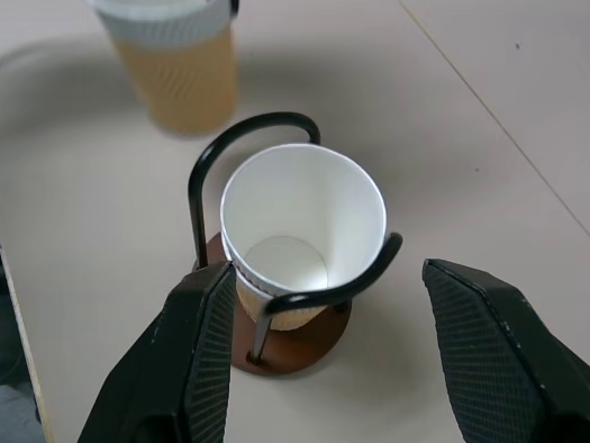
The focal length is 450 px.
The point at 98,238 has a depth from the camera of 30 cm.
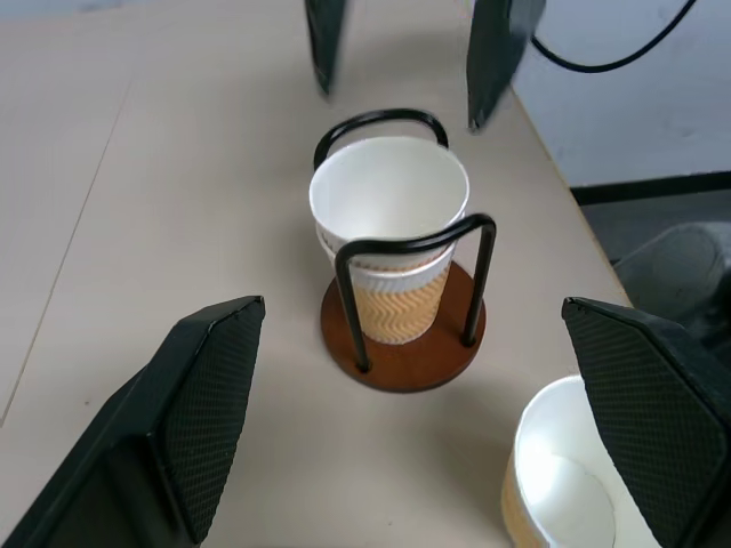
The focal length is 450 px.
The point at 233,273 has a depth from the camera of 33 cm.
